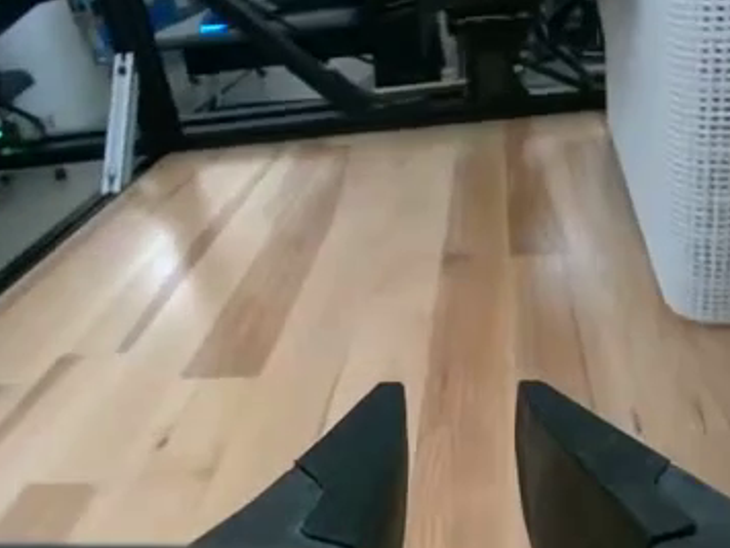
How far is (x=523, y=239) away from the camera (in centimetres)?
43.2

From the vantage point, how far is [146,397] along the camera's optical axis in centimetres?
34.4

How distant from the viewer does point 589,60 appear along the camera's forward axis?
66.9cm

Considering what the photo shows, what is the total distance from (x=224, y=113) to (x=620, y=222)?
1.626ft

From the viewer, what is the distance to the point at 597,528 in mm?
68

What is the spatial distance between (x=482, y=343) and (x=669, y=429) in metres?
0.102

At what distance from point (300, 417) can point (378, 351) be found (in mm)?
59

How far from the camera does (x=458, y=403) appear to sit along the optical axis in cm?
30.2

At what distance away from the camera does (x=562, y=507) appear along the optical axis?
0.256ft

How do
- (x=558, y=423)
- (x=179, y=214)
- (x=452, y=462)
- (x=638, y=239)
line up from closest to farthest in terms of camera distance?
(x=558, y=423) < (x=452, y=462) < (x=638, y=239) < (x=179, y=214)

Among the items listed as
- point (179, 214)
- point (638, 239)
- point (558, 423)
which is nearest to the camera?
point (558, 423)

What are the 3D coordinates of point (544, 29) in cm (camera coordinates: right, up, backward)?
(17.7, 23.9, -65.1)

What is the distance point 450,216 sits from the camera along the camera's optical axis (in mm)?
480

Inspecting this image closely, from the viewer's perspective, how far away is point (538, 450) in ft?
0.284

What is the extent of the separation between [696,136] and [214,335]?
0.270 metres

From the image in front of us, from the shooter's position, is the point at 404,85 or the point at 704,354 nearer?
the point at 704,354

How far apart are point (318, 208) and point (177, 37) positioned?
1.105 feet

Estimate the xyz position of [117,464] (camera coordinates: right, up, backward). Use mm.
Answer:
(-113, -87, -303)

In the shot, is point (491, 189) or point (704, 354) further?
point (491, 189)

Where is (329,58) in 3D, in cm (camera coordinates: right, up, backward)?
(-3.5, 21.4, -67.0)

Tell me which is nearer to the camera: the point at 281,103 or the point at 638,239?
the point at 638,239

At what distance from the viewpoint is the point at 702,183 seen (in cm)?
27.8

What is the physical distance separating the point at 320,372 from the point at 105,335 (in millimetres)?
153
